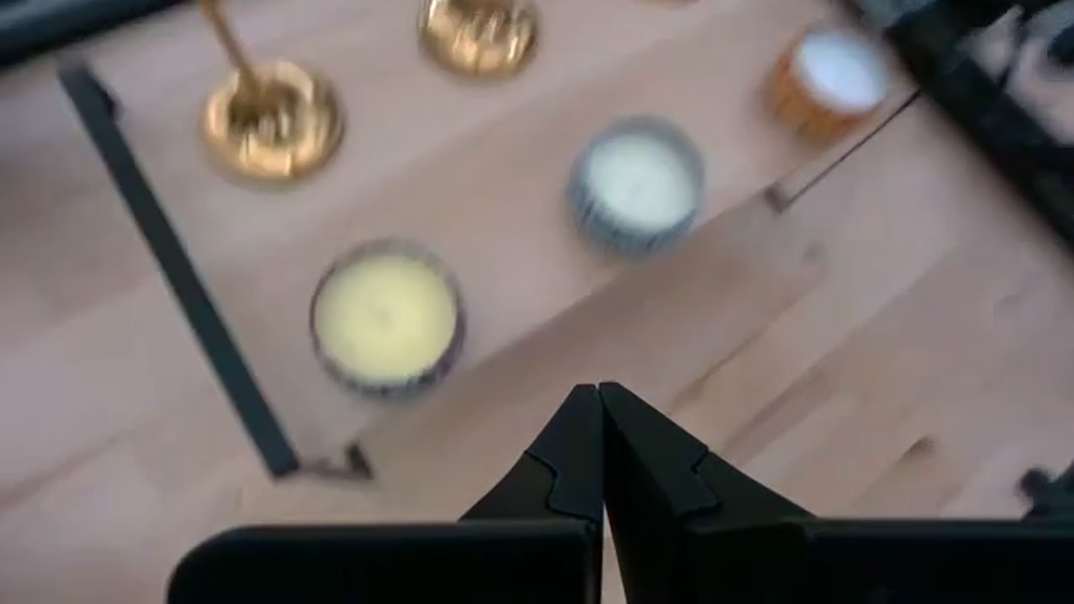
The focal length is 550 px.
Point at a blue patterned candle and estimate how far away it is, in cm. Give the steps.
Location: (635, 178)
Opposite edges: (574, 210), (698, 161)
Size in pixels = √((698 - 574)² + (210 - 161)²) = 133 px
Real size ≈ 6.4 cm
Distance = focal length × real size / size in pixels = 550 × 6.4 / 133 = 26.5 cm
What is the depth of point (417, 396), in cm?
23.5
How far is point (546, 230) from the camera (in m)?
0.27
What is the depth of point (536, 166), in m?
0.28
